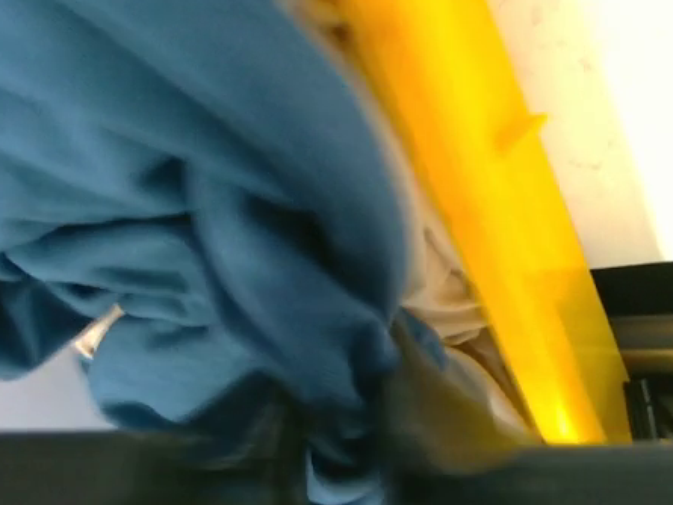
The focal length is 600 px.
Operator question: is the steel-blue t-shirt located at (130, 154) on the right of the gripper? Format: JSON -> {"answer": false}
